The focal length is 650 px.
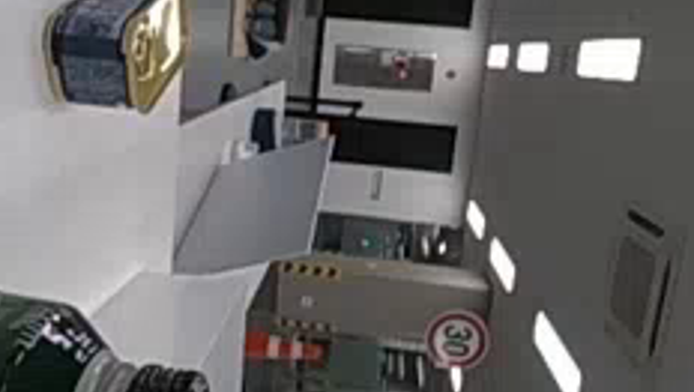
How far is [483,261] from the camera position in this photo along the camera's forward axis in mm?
9440

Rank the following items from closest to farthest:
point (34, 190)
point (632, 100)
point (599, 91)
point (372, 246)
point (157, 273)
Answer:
point (34, 190), point (157, 273), point (632, 100), point (599, 91), point (372, 246)

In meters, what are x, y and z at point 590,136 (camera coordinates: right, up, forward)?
(1.970, 0.494, 5.490)

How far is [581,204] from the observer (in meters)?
5.519

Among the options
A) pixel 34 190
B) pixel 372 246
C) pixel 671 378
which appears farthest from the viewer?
pixel 372 246

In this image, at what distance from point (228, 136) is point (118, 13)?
1022 millimetres

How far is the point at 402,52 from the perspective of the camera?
11.159 m

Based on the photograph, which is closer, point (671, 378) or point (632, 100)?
point (671, 378)

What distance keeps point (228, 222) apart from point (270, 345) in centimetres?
390.1

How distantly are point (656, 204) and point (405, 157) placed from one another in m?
7.512

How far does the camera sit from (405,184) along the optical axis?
38.144 ft

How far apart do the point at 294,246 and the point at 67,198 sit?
57.4 centimetres

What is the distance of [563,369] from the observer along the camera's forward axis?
214.02 inches

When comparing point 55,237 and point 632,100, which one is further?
point 632,100

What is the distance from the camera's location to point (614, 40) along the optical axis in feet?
16.946

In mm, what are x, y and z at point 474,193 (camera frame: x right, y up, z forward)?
(2044, 55, 10887)

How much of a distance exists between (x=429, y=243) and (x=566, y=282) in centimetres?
619.6

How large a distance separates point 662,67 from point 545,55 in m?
3.015

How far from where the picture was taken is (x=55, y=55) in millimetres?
324

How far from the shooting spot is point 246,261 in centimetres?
93.3

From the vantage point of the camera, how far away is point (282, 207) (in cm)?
105.4

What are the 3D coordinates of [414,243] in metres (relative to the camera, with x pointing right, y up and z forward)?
(1.168, -0.855, 11.860)

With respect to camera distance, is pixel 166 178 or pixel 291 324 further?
pixel 291 324
